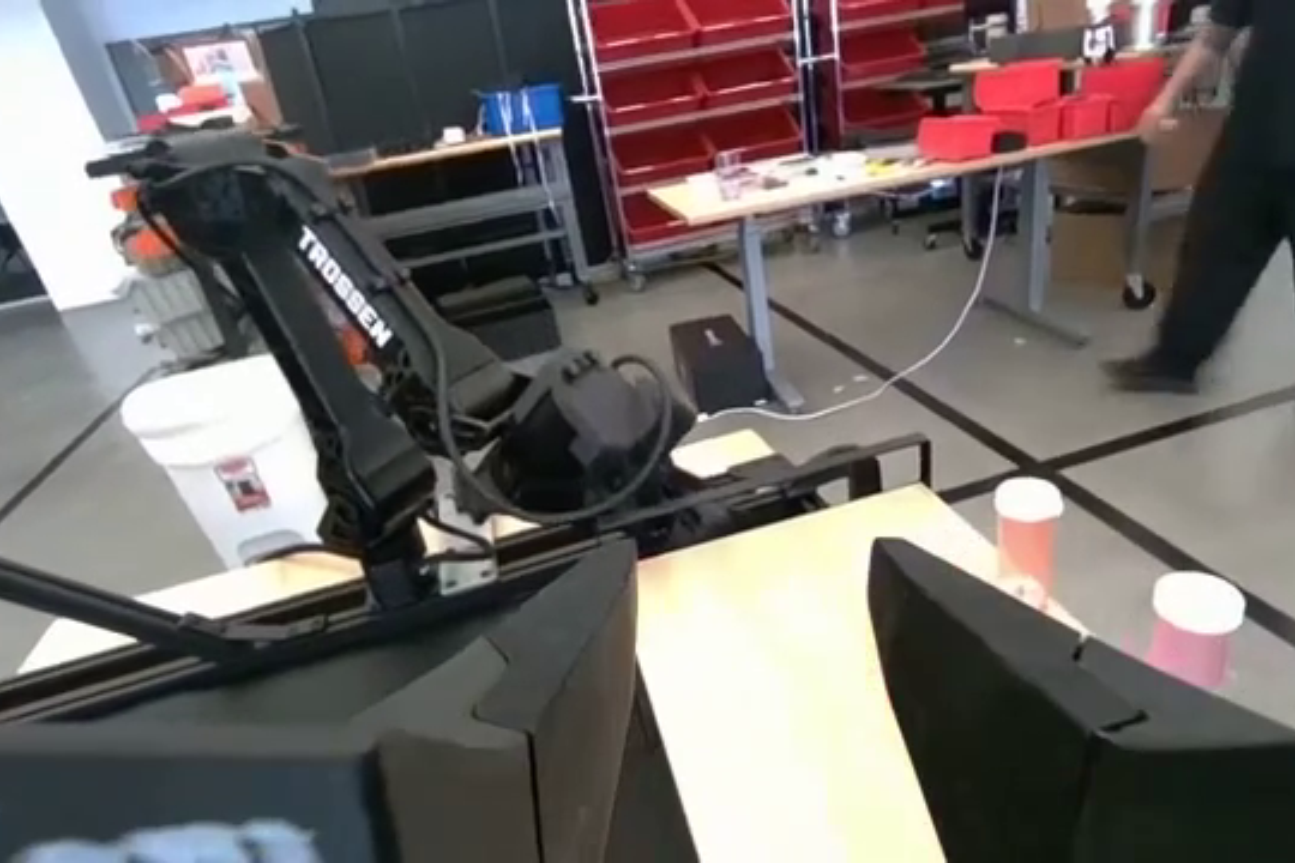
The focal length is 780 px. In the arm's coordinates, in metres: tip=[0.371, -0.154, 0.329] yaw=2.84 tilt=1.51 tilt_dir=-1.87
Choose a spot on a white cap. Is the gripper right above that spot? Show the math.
White cap: at (1197, 600)
Where the gripper would land: below the image
Error right in the image ≈ 0.153 m
Error up in the image ≈ 0.129 m
Image right, in the arm's axes = (cos(yaw), sin(yaw)) = (cos(2.84), sin(2.84)) = (-0.955, 0.297)
Image up, in the arm's axes = (-sin(yaw), cos(yaw)) = (-0.297, -0.955)
Move = error right * image right + error up * image up = 0.153 * (-0.955, 0.297) + 0.129 * (-0.297, -0.955) = (-0.184, -0.078) m
Goal = tip + move = (0.371, -0.154) + (-0.184, -0.078) = (0.187, -0.232) m
Length of the move = sqrt((-0.184)^2 + (-0.078)^2) = 0.200 m
Lined up (within 0.02 m)? 0.200 >= 0.02, so no
